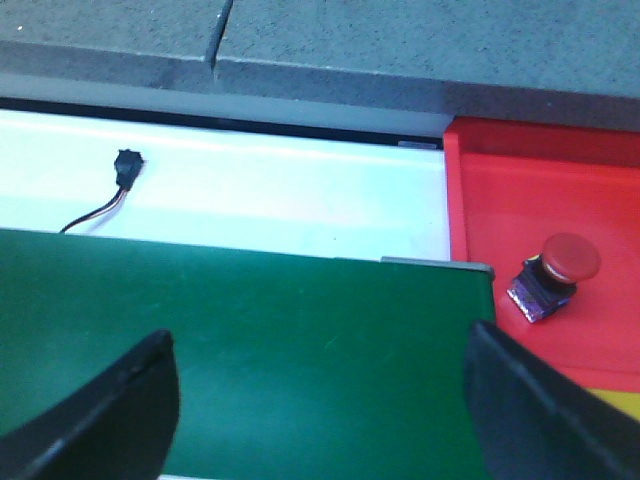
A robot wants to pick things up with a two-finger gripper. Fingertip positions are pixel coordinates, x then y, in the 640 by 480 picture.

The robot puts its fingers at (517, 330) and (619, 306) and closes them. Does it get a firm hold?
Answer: No

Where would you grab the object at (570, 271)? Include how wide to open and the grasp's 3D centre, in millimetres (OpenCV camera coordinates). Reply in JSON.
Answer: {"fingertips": [[520, 248], [592, 301]], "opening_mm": 58, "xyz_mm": [165, 32, 351]}

